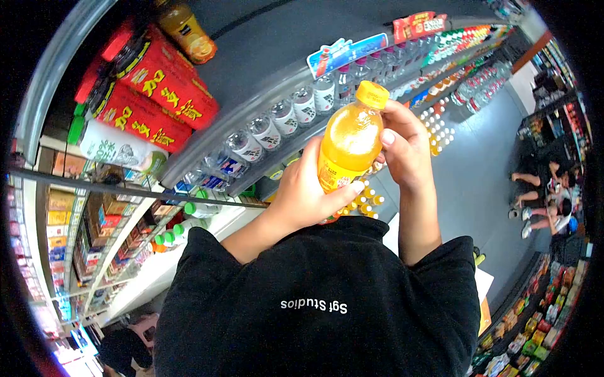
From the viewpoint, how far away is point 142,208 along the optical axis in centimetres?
41.1

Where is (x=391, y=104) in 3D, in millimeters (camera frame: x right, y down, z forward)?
(98, -99, 182)

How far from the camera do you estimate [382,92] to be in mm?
148

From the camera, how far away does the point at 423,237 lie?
0.257m

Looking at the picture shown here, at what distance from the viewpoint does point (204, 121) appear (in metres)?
0.280

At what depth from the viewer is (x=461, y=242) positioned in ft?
0.770

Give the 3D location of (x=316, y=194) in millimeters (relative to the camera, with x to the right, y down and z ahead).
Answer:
(16, 0, 230)

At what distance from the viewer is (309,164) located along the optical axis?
229 mm

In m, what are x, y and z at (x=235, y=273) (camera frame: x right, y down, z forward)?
(-0.101, 0.120, 0.262)

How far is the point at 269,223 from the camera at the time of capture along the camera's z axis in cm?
26.6

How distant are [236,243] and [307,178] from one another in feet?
0.559

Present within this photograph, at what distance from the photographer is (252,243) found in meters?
0.282

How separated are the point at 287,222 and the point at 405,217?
184mm

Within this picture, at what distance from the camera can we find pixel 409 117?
182 mm
